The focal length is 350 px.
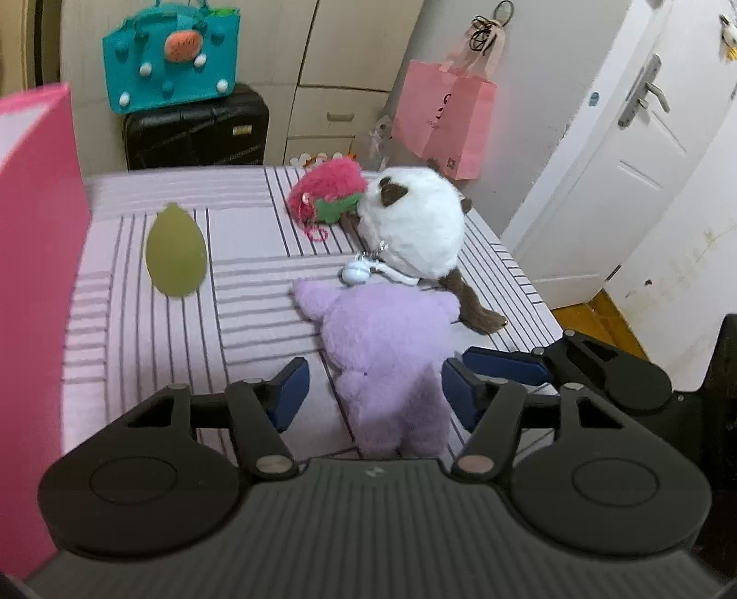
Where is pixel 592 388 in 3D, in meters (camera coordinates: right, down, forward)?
(0.113, 0.054, 0.145)

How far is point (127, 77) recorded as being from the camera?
1.509 feet

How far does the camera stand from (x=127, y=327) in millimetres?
157

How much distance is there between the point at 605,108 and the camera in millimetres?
538

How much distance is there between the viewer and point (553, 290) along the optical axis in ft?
3.863

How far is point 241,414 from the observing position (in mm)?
78

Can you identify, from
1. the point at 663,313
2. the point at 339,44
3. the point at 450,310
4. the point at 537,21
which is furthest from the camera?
the point at 663,313

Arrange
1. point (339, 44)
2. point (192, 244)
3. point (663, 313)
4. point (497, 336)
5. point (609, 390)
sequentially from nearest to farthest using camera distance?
point (609, 390)
point (192, 244)
point (497, 336)
point (339, 44)
point (663, 313)

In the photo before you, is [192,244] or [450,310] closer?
[192,244]

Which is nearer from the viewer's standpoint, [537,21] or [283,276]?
[283,276]

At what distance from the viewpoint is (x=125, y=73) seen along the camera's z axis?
1.487 feet

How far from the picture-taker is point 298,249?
237 mm

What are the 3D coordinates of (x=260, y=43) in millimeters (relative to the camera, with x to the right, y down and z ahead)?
(-293, -632, 706)

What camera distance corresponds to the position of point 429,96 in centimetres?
80.0

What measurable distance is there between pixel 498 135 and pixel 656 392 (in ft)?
2.418

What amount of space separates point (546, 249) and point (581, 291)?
59.2 cm

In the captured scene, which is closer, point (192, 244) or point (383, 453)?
point (383, 453)

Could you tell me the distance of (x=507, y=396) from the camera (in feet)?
0.291

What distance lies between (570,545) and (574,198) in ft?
2.975

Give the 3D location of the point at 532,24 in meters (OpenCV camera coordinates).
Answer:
(0.367, -0.593, 0.554)

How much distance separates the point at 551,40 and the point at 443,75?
301mm

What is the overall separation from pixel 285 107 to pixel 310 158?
0.716ft

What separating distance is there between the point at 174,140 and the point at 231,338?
64.4 centimetres
